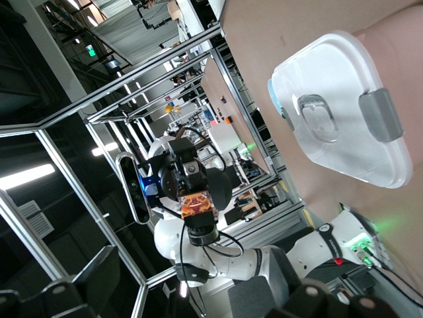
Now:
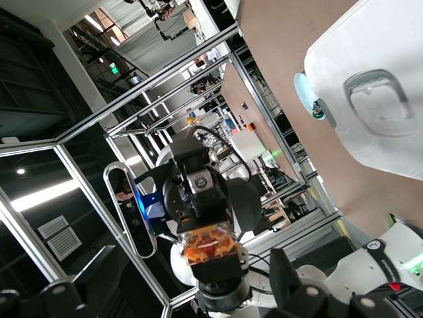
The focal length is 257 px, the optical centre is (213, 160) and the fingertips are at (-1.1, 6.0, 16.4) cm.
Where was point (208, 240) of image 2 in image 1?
[195, 202]
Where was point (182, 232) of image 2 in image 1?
[181, 196]
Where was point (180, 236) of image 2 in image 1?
[180, 199]
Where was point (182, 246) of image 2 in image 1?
[180, 206]
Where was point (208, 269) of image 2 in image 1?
[194, 220]
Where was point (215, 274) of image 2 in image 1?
[198, 222]
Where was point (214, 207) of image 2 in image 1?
[199, 183]
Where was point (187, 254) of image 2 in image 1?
[182, 210]
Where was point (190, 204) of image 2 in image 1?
[182, 184]
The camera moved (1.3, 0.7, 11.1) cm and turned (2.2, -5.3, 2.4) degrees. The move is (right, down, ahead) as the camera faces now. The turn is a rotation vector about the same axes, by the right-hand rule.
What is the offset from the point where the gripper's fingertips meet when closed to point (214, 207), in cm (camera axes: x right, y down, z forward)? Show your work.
Match in image 1: (199, 183)
Lens distortion: small, but the shift is too small to rely on once the turn is undone
Estimated depth ≈ 23.3 cm
Right of the camera = (x - centre x) · depth / focal length = (214 - 213) · 23.3 / 257 = 0.1 cm
Down from the camera = (y - centre y) · depth / focal length = (207 - 160) · 23.3 / 257 = 4.3 cm
From the fingertips = (right, down, depth) - fingertips = (0.1, 4.3, 23.3) - (-1.1, 6.0, 16.4) = (1.2, -1.7, 6.9) cm
Between the fingers? no
